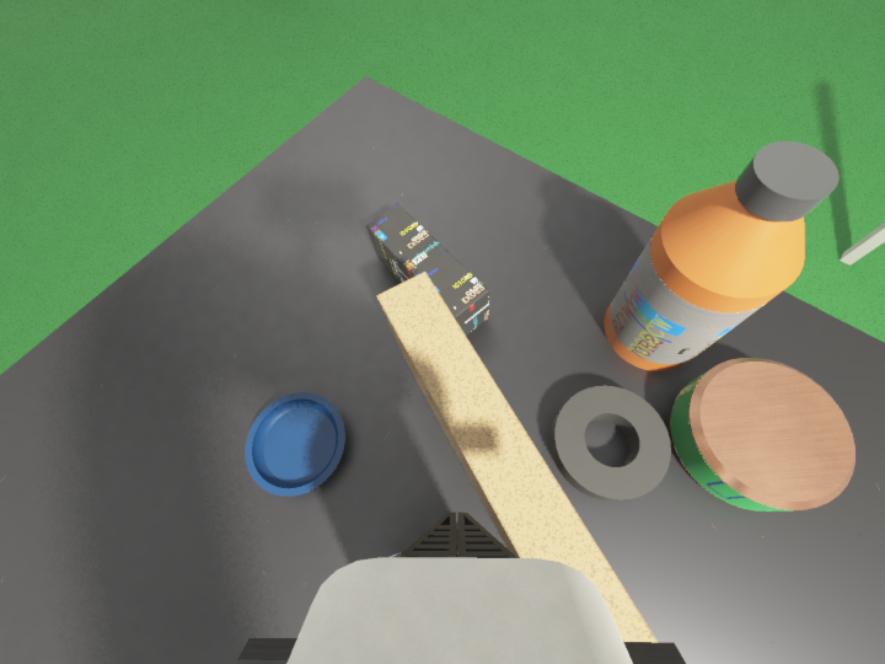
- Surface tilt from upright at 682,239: 33 degrees
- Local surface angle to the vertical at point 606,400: 90 degrees
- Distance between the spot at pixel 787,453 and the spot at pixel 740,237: 130 mm
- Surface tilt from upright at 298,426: 90 degrees
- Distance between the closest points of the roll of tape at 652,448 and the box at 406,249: 82 mm
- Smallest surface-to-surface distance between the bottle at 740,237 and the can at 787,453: 11 mm
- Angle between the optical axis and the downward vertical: 24 degrees
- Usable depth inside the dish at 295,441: 8 mm
